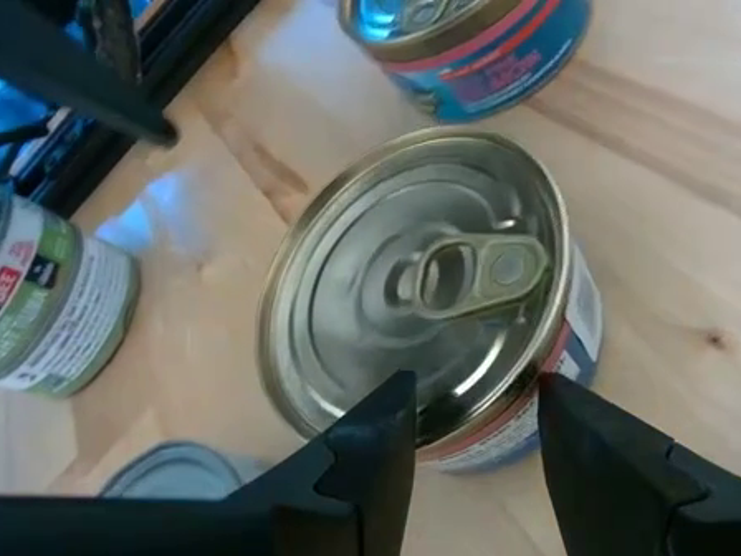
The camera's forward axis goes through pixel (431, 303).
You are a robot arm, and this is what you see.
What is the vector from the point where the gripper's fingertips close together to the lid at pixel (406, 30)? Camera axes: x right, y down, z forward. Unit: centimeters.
(-1.8, -10.3, 5.5)

